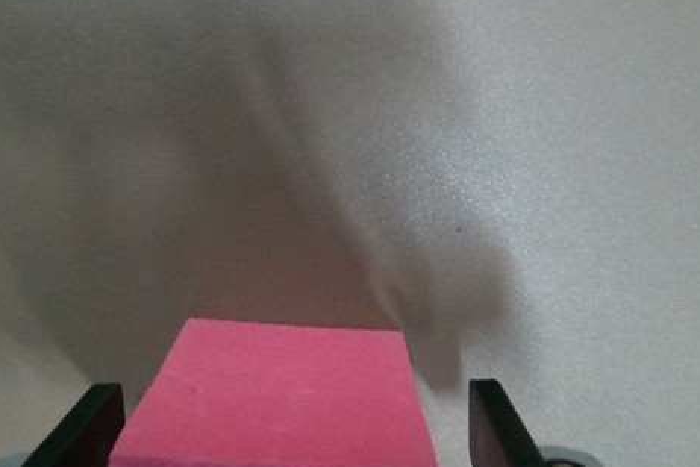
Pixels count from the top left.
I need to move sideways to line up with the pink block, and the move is 0.3 centimetres to the left.
